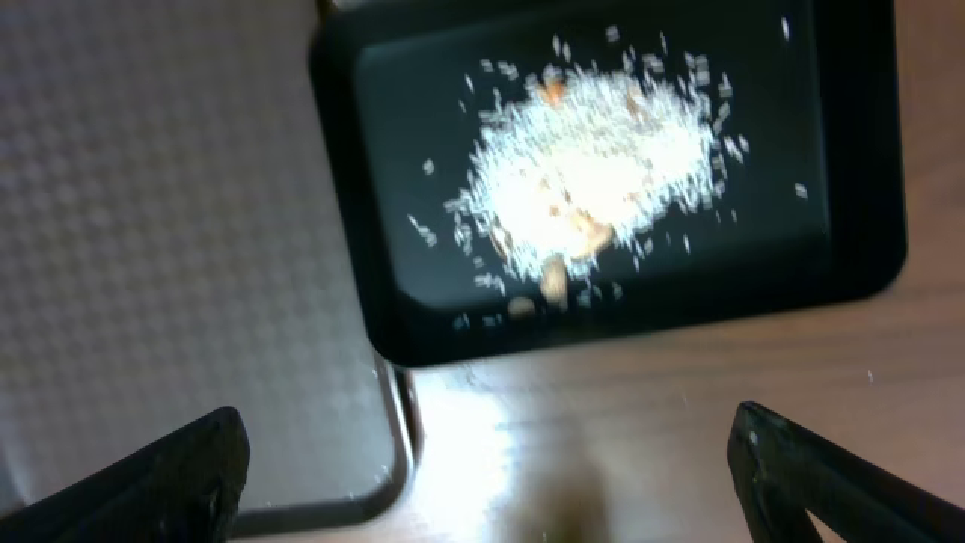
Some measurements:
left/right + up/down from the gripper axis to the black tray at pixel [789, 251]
right: 174 mm and down: 33 mm

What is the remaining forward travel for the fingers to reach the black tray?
182 mm

